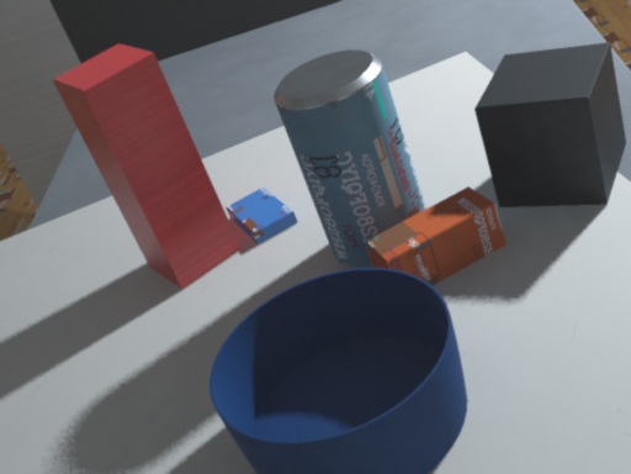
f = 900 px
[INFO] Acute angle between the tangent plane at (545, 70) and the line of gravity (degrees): 90
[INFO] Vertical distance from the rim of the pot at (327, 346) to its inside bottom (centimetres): 4.5
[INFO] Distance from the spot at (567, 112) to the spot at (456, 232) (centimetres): 9.2
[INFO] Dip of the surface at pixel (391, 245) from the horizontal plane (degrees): 0
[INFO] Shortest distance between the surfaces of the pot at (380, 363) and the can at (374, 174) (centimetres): 6.1
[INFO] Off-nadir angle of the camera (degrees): 59
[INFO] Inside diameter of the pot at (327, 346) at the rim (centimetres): 11.9
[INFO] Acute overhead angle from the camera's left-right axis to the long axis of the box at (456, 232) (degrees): 24
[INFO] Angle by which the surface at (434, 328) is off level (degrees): 85
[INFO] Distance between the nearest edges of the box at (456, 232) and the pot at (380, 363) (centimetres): 2.9
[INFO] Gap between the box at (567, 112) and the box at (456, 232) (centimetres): 2.1
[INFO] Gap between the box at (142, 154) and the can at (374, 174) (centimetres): 7.5
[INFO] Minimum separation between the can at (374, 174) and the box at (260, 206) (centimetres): 4.6
